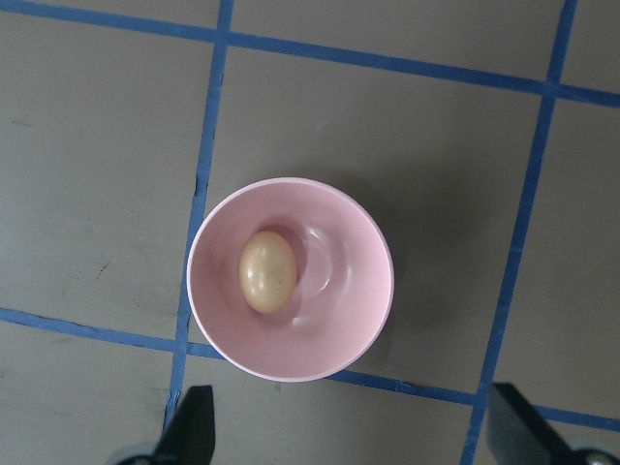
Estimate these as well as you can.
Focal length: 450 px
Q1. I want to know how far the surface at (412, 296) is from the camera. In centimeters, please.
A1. 34.4 cm

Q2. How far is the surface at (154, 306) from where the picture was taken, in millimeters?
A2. 357 mm

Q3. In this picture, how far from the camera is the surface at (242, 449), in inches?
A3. 14.5 in

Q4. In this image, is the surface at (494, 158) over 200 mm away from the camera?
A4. Yes

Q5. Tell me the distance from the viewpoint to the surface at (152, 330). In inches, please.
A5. 14.2 in

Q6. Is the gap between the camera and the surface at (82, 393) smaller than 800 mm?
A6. Yes

